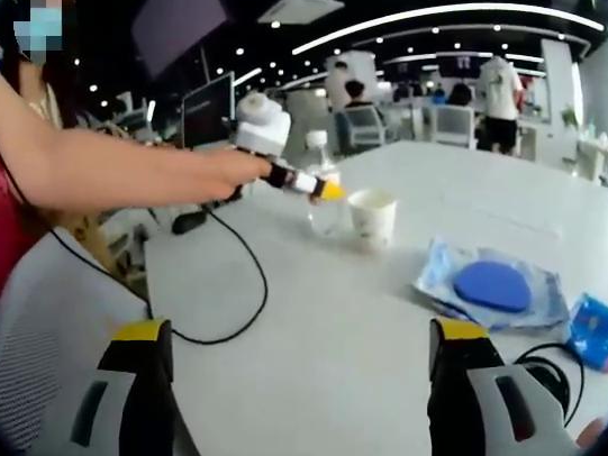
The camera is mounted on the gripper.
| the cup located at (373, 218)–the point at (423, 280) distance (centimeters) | 10.5 |
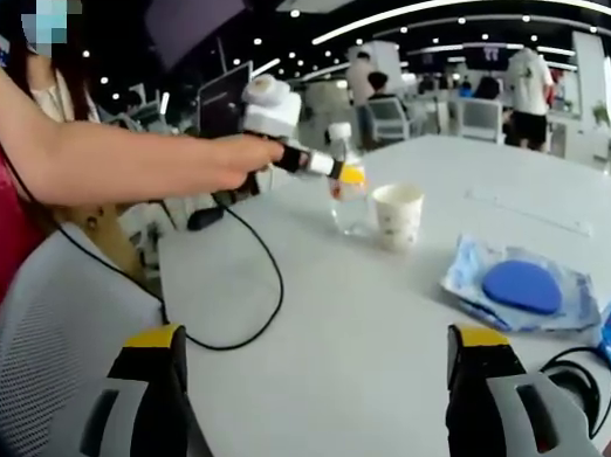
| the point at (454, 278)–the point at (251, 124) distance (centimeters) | 29.7 |
